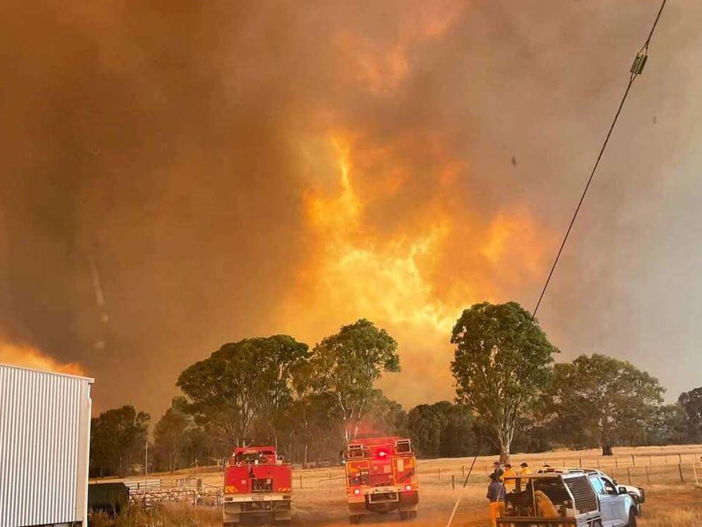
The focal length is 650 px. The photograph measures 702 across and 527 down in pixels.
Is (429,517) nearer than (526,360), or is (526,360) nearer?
(429,517)

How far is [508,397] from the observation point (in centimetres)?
3398

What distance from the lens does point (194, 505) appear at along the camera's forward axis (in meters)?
28.3

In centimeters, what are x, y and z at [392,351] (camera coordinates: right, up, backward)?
(278, -592, -4423)

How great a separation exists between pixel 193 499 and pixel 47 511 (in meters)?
12.9

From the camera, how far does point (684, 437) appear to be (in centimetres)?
3831

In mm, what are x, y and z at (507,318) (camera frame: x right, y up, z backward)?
(8139, -2844, -34102)

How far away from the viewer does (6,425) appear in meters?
16.9

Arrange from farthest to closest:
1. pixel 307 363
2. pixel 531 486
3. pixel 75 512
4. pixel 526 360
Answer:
pixel 307 363, pixel 526 360, pixel 75 512, pixel 531 486

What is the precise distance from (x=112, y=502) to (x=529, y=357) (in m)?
20.8

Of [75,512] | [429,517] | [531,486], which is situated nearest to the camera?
[531,486]

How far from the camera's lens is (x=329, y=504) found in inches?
1192

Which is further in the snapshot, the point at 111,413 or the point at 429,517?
the point at 111,413

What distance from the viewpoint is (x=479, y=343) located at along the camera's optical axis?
34.2 meters

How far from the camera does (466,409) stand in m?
37.0

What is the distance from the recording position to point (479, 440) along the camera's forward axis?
1642 inches

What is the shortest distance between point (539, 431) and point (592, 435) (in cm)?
357

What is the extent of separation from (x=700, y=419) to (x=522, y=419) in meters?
10.2

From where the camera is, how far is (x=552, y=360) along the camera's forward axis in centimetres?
3464

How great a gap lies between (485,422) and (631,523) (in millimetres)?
21137

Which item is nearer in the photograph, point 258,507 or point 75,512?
point 75,512

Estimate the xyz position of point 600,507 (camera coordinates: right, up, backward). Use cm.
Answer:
(513, -503, -1356)

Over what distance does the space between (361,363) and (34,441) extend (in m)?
28.4
